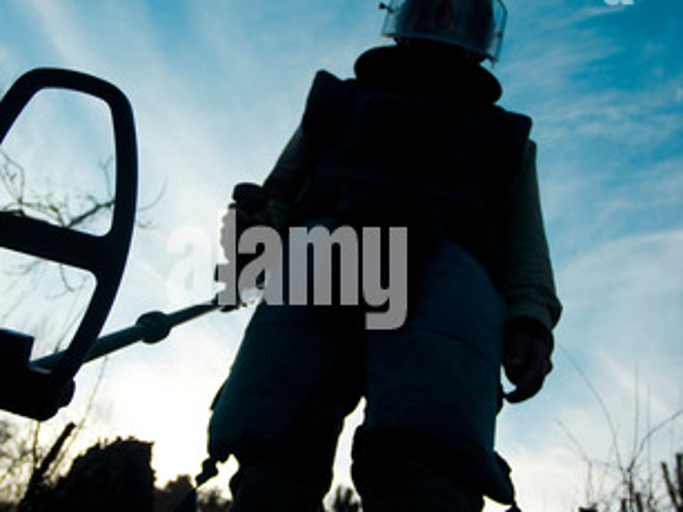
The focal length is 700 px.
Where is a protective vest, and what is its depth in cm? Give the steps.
Position in the image: (412, 161)
Endpoints: (305, 132), (510, 185)
Apparent size = sqrt((510 - 305)^2 + (185 - 132)^2) = 212 px
Physical size: about 40.2 cm
Depth = focal length * physical size / apparent size = 700 * 40.2 / 212 = 132.7 cm
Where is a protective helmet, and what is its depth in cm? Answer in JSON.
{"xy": [448, 10], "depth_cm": 161.0}
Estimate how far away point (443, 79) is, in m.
1.413
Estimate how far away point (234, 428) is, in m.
1.073
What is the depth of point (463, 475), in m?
1.002
